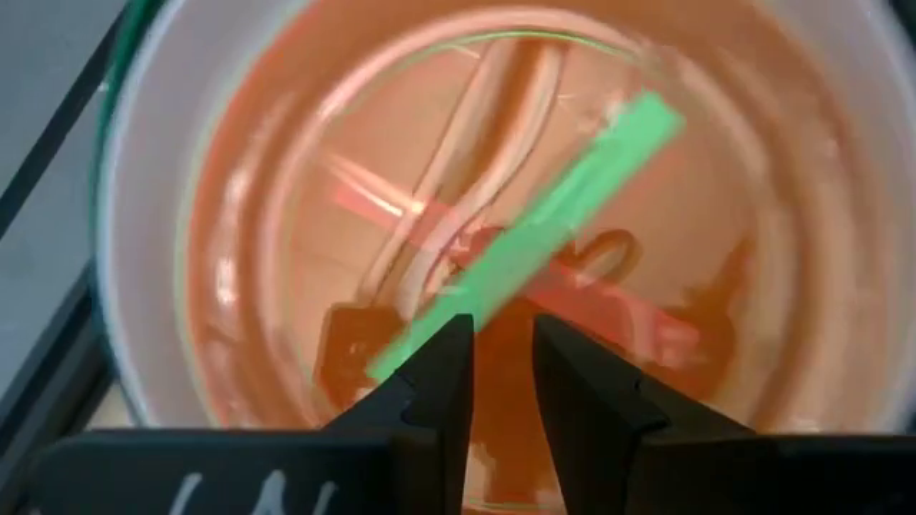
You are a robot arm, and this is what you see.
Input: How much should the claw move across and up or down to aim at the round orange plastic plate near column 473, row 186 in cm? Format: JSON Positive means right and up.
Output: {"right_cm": -0.7, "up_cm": 3.4}
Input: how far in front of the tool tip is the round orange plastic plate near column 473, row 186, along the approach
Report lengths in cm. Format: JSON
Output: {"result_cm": 1.6}
